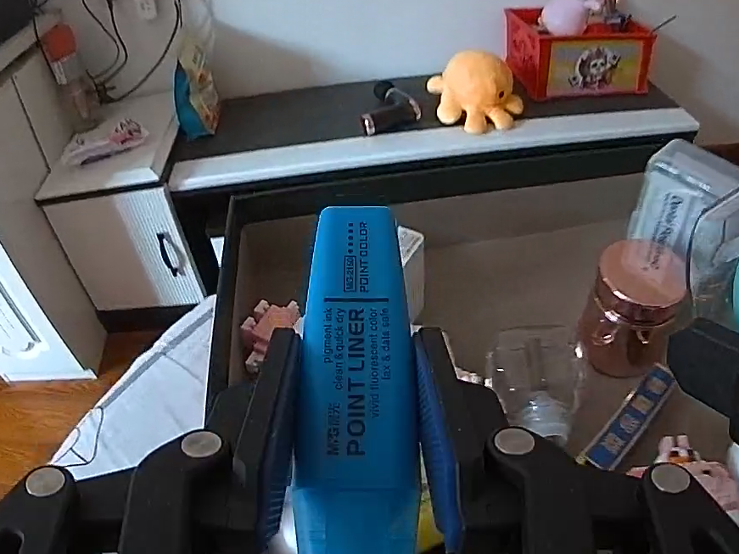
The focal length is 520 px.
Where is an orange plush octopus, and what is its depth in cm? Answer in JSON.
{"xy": [478, 93], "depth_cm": 101.5}
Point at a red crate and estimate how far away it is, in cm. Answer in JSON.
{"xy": [579, 49], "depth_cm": 106.2}
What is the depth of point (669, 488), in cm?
6.1
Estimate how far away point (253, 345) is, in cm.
23.8
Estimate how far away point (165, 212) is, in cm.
99.8
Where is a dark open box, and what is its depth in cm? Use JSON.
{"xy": [227, 330], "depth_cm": 22.1}
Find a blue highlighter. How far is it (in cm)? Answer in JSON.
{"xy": [358, 355], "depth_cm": 10.8}
